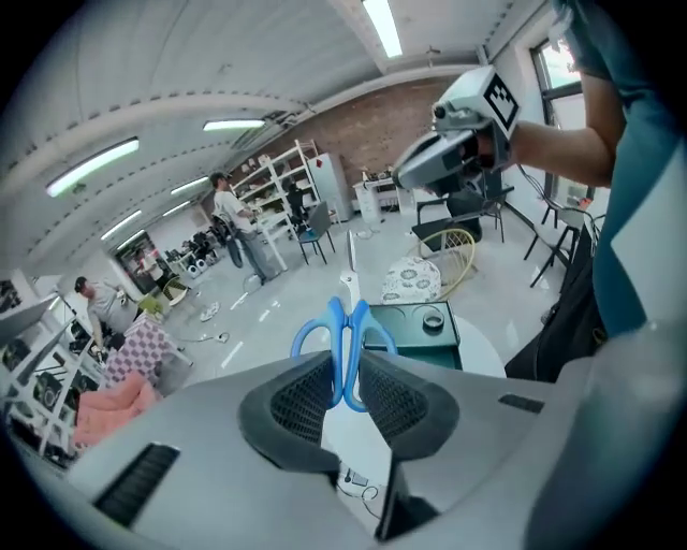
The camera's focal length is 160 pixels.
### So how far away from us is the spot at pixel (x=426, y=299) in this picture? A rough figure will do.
33 inches

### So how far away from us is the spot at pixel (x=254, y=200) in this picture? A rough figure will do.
178 inches

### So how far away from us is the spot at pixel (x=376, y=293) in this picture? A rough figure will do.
67 inches

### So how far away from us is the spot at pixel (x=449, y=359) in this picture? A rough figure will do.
14 inches

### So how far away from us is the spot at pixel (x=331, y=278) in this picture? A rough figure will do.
84 inches

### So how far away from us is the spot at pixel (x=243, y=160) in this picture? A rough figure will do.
161 inches

